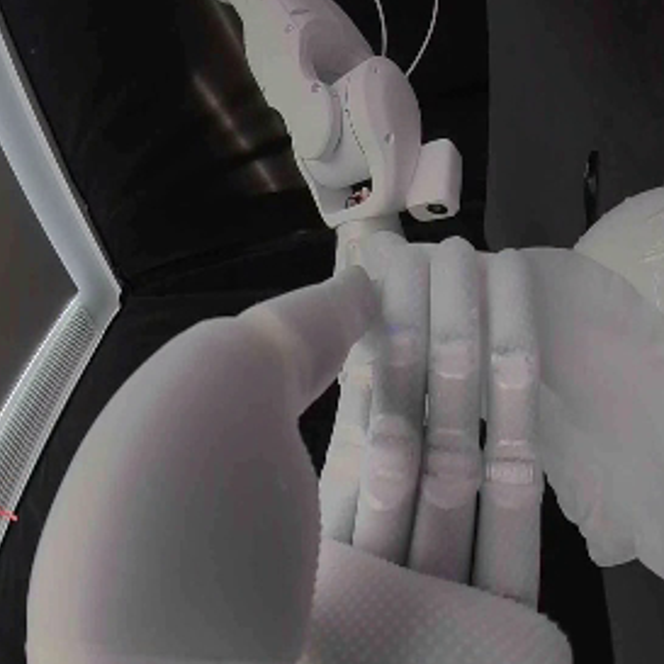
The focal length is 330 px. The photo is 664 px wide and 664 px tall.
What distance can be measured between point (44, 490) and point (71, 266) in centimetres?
79.6

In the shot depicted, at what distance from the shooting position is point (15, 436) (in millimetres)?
888

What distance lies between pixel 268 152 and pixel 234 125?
144 mm

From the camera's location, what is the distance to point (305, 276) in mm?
1193

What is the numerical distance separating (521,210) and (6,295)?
1616 millimetres

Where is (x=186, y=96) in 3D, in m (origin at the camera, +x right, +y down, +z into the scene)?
(-0.491, -0.692, 1.012)

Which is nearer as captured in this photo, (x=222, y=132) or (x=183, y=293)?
(x=222, y=132)

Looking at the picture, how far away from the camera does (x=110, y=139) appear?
1090 millimetres

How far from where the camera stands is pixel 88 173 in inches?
46.16

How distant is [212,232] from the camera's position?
1300mm

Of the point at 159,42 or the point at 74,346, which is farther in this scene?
the point at 74,346

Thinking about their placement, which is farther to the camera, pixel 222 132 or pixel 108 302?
pixel 108 302

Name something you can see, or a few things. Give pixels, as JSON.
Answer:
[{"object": "sheet face mask", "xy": [614, 407]}]

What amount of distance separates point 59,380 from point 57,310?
251mm

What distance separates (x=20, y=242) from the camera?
94.9 cm

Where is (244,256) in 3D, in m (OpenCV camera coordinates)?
(-0.358, -0.256, 1.339)

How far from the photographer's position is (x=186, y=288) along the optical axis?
135.7 centimetres

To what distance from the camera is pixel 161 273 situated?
1.422 metres
